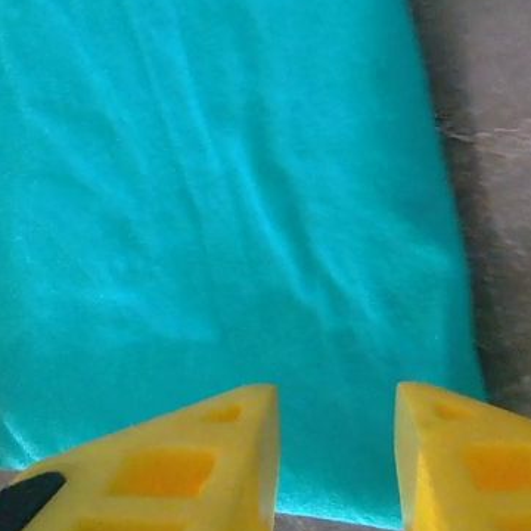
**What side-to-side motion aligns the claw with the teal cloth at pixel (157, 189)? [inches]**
1.9 left

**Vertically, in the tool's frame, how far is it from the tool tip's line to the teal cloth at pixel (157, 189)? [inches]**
0.2 up

